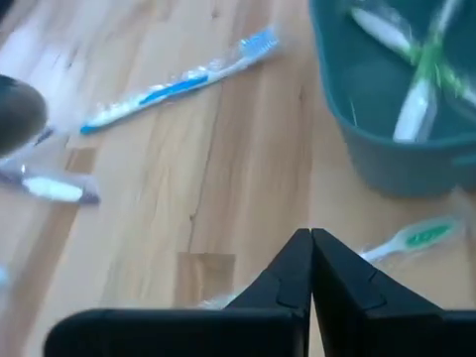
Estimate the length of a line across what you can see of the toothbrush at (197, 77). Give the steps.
Real span ≈ 18.4 cm
Endpoints: (85, 134), (277, 37)
Span in the image = √((277 - 85)² + (134 - 37)²) = 215 px
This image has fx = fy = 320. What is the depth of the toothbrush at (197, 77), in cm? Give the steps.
Distance = focal length × real span / span in the image = 320 × 18.4 / 215 = 27.4 cm
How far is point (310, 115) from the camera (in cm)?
23.3
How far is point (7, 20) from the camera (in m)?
0.395
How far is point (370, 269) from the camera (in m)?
0.074
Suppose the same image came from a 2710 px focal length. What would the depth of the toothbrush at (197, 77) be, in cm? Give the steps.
Distance = focal length × real span / span in the image = 2710 × 18.4 / 215 = 231.9 cm
